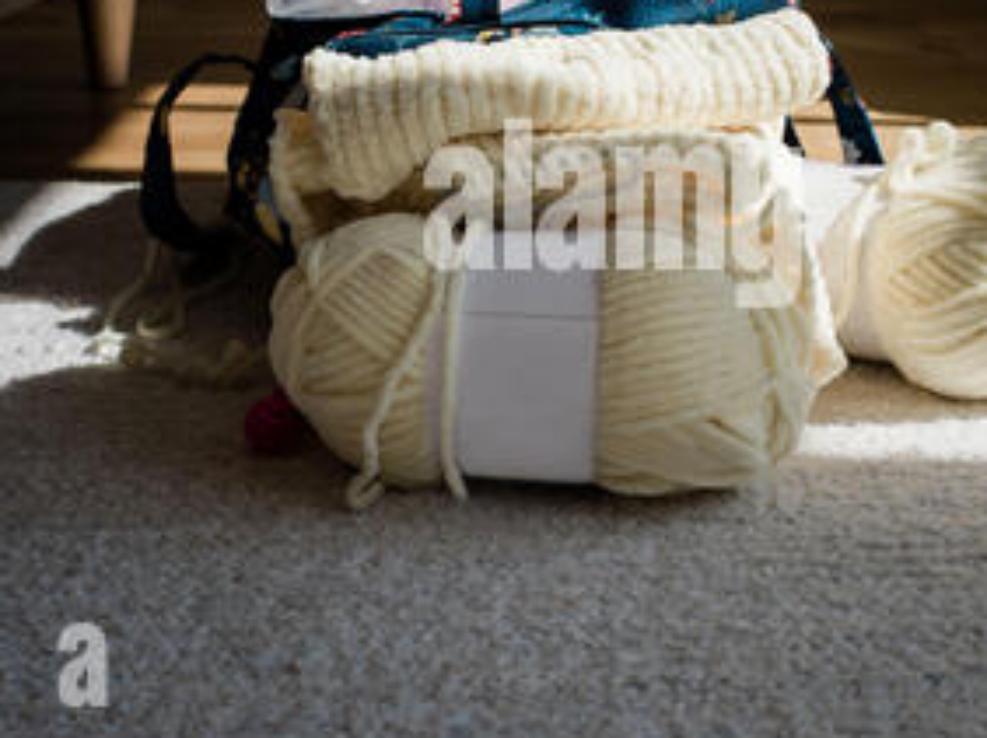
Operator: Tell me if the white paper label on yarn near [523, 369] would slide into a 1 inch opening without touching the sides. Write 1 for yes and 0 for no.
Robot: 0
Operator: The cream yarn ball near [649, 369], length end to end? Round it. Write numbers in words.
Robot: Eight inches
Operator: Ranking the black strap near [162, 166] and the white paper label on yarn near [523, 369] by distance from the camera, which comes out farther?
Robot: The black strap
